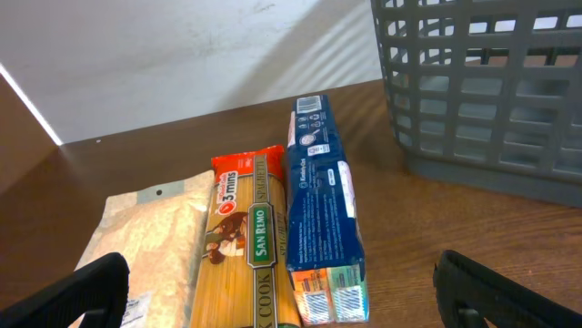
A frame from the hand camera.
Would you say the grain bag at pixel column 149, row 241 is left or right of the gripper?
left
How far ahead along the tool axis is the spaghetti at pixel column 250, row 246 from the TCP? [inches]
5.4 in
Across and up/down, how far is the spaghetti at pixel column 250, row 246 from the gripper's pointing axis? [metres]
left: 0.037 m and down: 0.112 m
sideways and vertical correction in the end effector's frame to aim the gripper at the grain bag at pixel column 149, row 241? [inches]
left: 6.0 in and down: 5.6 in
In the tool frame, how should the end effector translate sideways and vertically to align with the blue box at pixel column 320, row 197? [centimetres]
right: 2.4 cm and down: 5.5 cm
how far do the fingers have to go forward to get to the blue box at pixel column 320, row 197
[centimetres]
13.0 cm
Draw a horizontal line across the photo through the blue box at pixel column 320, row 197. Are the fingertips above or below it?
below
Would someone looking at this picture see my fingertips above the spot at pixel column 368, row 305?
yes
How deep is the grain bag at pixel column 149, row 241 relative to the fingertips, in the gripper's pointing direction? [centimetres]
17.6 cm
